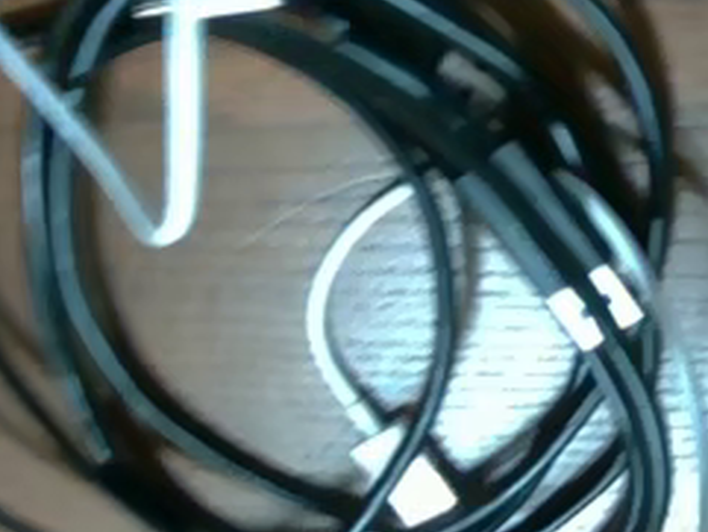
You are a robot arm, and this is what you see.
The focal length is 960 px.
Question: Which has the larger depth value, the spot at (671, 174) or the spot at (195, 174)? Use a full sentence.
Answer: Comparing how far the spot at (671, 174) and the spot at (195, 174) are from the camera, the farther is the spot at (195, 174).

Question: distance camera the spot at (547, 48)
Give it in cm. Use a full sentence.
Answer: From where the picture was taken, the spot at (547, 48) is about 17.2 centimetres away.

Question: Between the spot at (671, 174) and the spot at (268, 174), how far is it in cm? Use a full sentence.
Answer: The vector from the spot at (268, 174) to the spot at (671, 174) has a length of 8.0 centimetres.

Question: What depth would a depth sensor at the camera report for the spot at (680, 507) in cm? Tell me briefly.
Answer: The spot at (680, 507) sits 19.7 centimetres from the camera.

